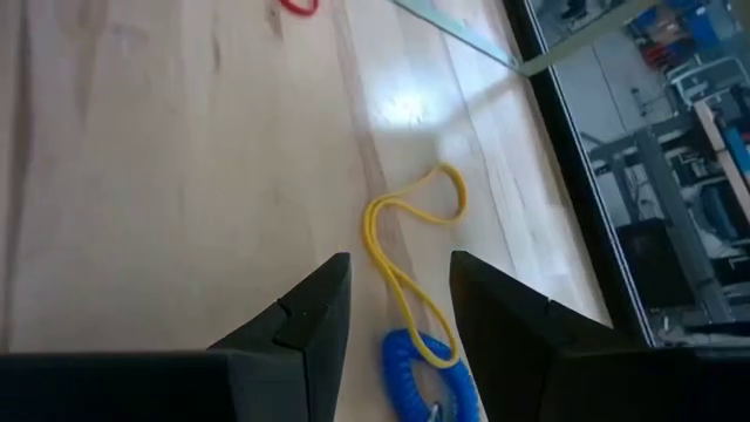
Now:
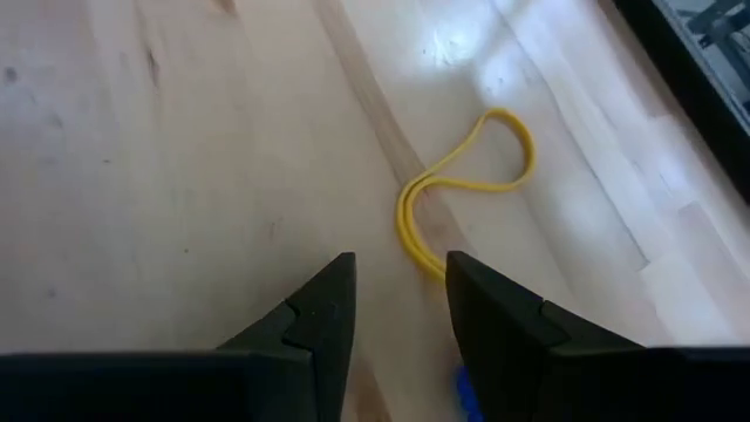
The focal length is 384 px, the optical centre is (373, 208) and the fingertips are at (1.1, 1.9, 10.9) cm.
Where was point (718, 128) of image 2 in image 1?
[593, 229]
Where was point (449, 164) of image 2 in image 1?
[406, 193]
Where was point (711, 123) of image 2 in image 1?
[589, 225]
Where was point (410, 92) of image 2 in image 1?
[390, 134]
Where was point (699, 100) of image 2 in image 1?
[585, 206]
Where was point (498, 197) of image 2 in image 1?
[435, 227]
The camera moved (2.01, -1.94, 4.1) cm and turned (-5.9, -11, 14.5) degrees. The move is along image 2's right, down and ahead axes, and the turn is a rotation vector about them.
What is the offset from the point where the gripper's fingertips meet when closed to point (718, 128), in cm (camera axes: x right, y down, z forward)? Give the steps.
Match in image 1: (593, 229)
Lens distortion: small, but the point shifts too little to triangulate reliably
Estimated depth: about 24.5 cm
Right of the camera: about 22.4 cm
Down from the camera: about -5.2 cm
Offset = (right, down, depth) - fingertips = (22.4, -5.2, 24.5) - (1.1, 1.9, 10.9) = (21.3, -7.1, 13.6) cm
Between the fingers? no
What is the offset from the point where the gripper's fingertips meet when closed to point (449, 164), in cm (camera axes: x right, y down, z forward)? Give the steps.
Match in image 1: (406, 193)
Lens distortion: small
Without the rotation = (406, 193) rotated by (5.9, 11, -14.5) degrees = (472, 134)
Shift in y = 134 - 164 = -30 px
Pixels from centre = 134 - 208 = -74 px
Depth = (focal length * move down - pixels from centre * move ahead) / shift = (384 * (-1.94) - (-74) * 4.1) / (-30) = (-744.96 - (-303.4)) / (-30) = -441.56 / (-30) = 14.7 cm
Right of the camera = (x - centre x) * depth / focal length = (449 - 373) * 14.7 / 384 = 2.9 cm
Down from the camera = (y - centre y) * depth / focal length = (164 - 208) * 14.7 / 384 = -1.7 cm
Offset = (right, down, depth) - fingertips = (2.9, -1.7, 14.7) - (1.1, 1.9, 10.9) = (1.8, -3.6, 3.8) cm
Between the fingers? no
